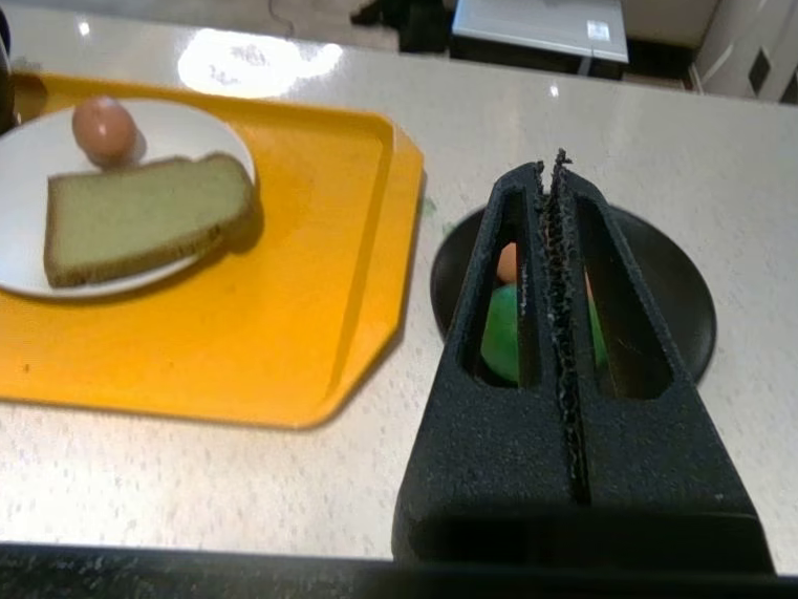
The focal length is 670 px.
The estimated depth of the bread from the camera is 457 mm.
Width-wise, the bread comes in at 131 mm.
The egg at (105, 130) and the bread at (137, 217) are 85 mm apart.
